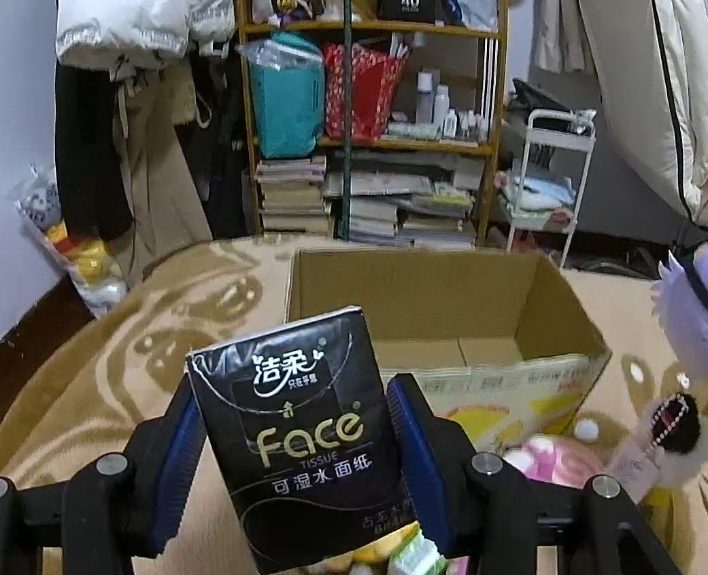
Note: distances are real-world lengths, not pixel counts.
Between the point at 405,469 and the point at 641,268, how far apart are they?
1.585 meters

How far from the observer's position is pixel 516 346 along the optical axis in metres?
0.432

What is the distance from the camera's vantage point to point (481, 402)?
0.283 metres

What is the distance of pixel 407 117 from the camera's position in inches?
46.99

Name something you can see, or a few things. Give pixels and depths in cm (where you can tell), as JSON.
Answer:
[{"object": "cardboard box", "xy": [441, 321], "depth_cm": 42.3}, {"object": "black tissue pack", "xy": [305, 437], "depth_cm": 9.7}, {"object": "pink plush", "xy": [557, 457]}]

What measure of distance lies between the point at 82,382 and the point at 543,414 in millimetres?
456

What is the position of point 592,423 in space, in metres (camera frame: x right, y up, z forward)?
(0.240, -0.134, 0.352)

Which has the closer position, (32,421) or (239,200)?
(32,421)

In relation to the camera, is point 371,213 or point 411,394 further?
point 371,213

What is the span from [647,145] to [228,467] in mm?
1095

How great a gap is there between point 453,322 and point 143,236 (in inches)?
37.80

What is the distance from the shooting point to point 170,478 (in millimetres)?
73

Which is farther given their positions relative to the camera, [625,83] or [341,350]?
[625,83]

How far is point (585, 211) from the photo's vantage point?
142.3 cm

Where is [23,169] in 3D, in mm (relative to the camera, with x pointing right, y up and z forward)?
(-885, 321, 844)

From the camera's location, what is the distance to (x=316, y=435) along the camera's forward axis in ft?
0.320

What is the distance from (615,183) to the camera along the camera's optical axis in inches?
52.38

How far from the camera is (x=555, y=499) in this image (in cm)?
7.3
